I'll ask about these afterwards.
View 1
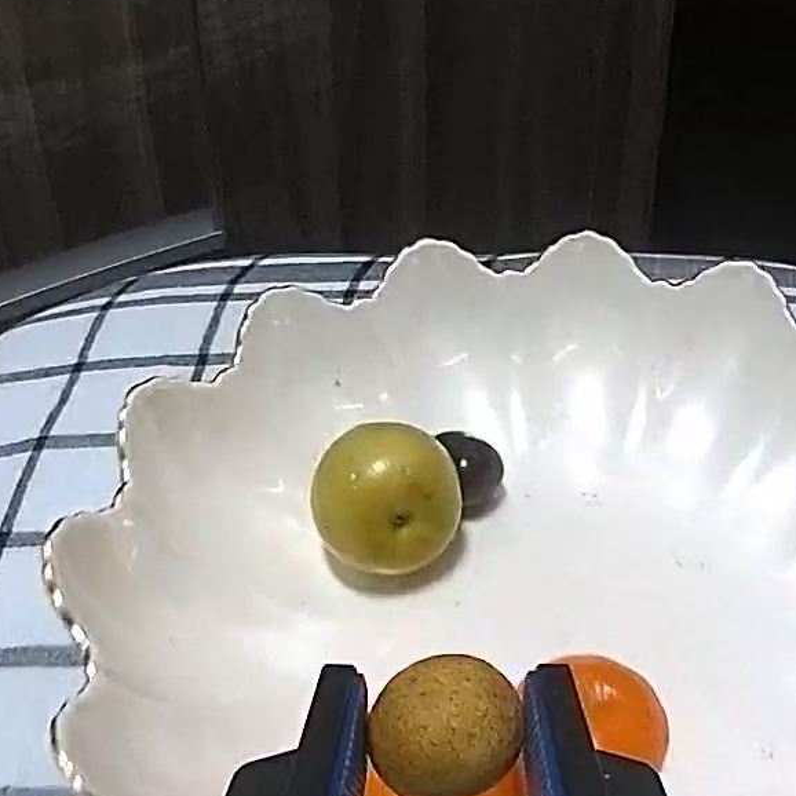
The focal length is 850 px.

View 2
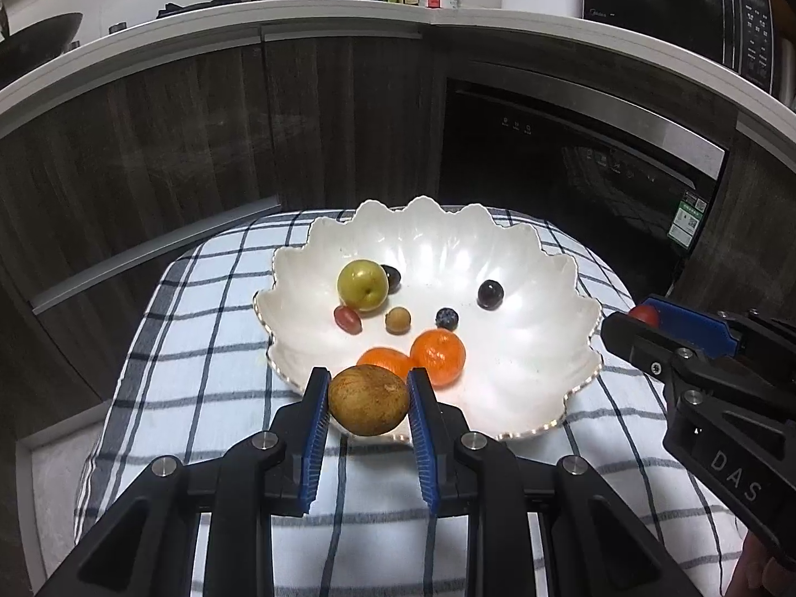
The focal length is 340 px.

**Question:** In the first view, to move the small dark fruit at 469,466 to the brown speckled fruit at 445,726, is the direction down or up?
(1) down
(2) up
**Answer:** 1

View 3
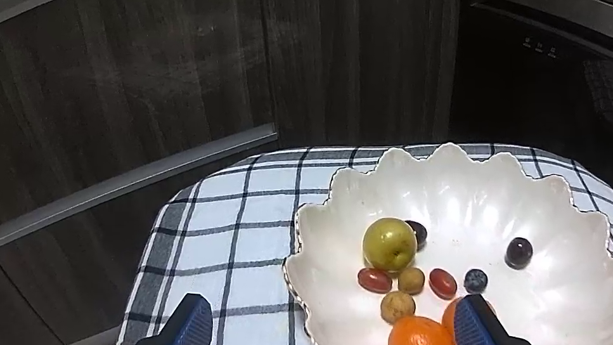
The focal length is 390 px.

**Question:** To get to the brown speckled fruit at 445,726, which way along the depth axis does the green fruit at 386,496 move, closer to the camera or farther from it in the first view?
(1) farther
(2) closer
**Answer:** 2

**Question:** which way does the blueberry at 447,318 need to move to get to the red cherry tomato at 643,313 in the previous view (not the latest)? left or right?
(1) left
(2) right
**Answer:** 2

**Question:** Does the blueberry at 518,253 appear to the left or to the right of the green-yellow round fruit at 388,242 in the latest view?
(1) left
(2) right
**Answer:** 2

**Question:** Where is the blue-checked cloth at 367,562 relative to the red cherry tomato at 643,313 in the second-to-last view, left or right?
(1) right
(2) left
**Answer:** 2

